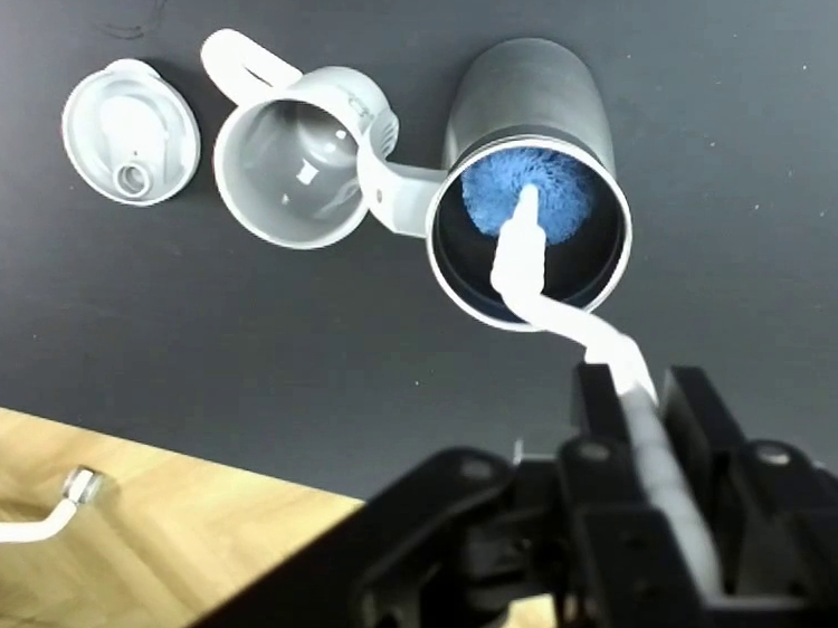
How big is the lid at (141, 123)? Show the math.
True span ≈ 8.7 cm
Endpoints: (85, 180), (175, 91)
Span in pixels = √((175 - 85)² + (180 - 91)²) = 127 px
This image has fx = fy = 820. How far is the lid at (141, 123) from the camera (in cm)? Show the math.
Distance = focal length × true span / span in pixels = 820 × 8.7 / 127 = 56.2 cm
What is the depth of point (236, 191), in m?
0.44
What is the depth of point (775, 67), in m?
0.52
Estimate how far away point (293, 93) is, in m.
0.42
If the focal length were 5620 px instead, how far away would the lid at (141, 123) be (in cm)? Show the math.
Distance = focal length × true span / span in pixels = 5620 × 8.7 / 127 = 385.0 cm
